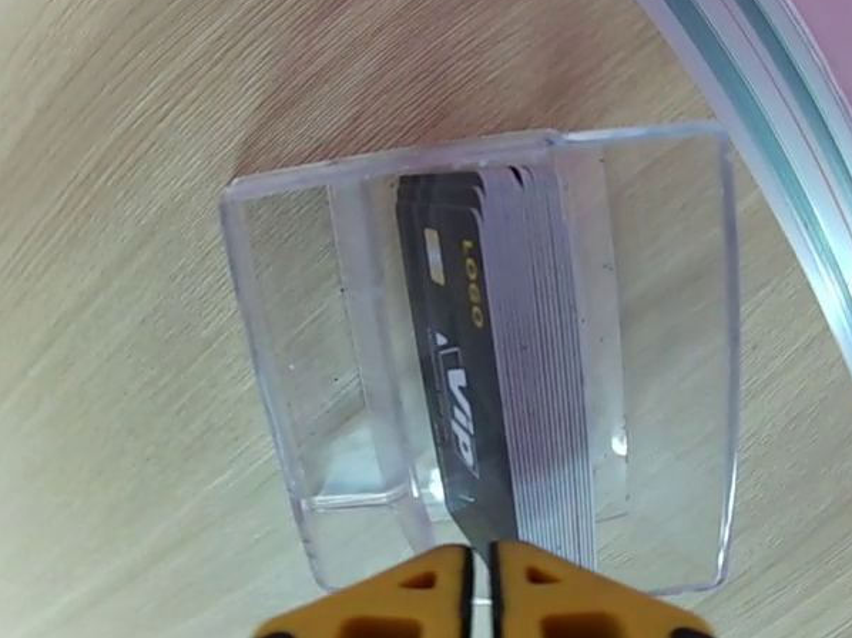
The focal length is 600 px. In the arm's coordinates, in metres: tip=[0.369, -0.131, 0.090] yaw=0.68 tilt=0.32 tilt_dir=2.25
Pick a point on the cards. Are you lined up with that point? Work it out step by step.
Cards: at (533, 362)
Going straight down, the gripper lands at: (487, 508)
Offset right in the image ≈ 0.008 m
Offset up in the image ≈ 0.031 m
Image right, in the arm's axes = (cos(yaw), sin(yaw)) = (cos(0.68), sin(0.68)) = (0.778, 0.629)
Image up, in the arm's axes = (-sin(yaw), cos(yaw)) = (-0.629, 0.778)
Move = offset right × image right + offset up × image up = 0.008 × (0.778, 0.629) + 0.031 × (-0.629, 0.778) = (-0.013, 0.029) m
Target = tip + move = (0.369, -0.131) + (-0.013, 0.029) = (0.356, -0.102) m
Length of the move = √((-0.013)² + 0.029²) = 0.032 m
Lined up (within 0.02 m)? 0.032 ≥ 0.02, so no
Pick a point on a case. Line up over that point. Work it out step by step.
Case: at (312, 348)
Going straight down, the gripper lands at: (487, 508)
Offset right in the image ≈ -0.050 m
Offset up in the image ≈ 0.013 m
Image right, in the arm's axes = (cos(yaw), sin(yaw)) = (cos(0.68), sin(0.68)) = (0.778, 0.629)
Image up, in the arm's axes = (-sin(yaw), cos(yaw)) = (-0.629, 0.778)
Move = offset right × image right + offset up × image up = -0.050 × (0.778, 0.629) + 0.013 × (-0.629, 0.778) = (-0.047, -0.021) m
Target = tip + move = (0.369, -0.131) + (-0.047, -0.021) = (0.322, -0.152) m
Length of the move = √((-0.047)² + (-0.021)²) = 0.051 m
Lined up to begin with (within 0.02 m)? 0.051 ≥ 0.02, so no
